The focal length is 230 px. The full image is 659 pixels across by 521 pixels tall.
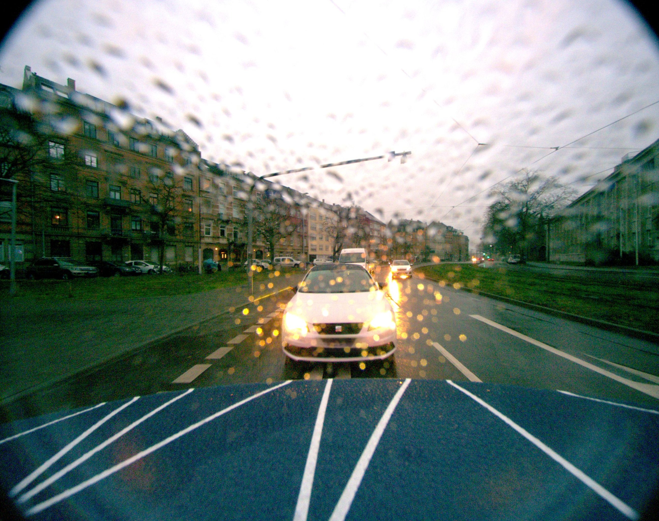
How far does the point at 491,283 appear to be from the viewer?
511 inches

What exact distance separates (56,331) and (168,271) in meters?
16.7

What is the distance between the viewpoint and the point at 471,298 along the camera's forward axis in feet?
29.4

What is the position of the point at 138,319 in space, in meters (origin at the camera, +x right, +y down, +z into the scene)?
(-5.36, 1.57, 6.44)

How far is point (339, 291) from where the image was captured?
20.4 feet

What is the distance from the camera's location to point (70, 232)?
2515 cm

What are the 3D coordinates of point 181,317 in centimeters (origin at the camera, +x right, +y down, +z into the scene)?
(-446, 162, 694)

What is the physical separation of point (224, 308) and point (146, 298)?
4.36 meters

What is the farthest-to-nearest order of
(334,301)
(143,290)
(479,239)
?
1. (479,239)
2. (143,290)
3. (334,301)

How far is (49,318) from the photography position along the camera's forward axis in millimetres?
6361

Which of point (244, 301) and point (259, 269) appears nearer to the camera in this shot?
point (244, 301)

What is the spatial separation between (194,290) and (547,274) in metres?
23.9

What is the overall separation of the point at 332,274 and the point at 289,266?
3193 centimetres

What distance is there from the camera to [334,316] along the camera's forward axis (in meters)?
3.40

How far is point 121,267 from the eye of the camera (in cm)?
1876

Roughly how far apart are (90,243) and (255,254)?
74.9 ft

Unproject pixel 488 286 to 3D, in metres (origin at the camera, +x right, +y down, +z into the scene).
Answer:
(8.08, 1.18, 11.87)

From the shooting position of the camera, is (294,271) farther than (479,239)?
No

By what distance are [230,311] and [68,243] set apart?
1340 inches

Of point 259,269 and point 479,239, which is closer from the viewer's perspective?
point 259,269

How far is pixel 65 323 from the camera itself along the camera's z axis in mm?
5986

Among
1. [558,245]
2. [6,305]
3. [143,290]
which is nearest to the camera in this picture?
[6,305]

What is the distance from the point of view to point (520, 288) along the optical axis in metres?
11.1
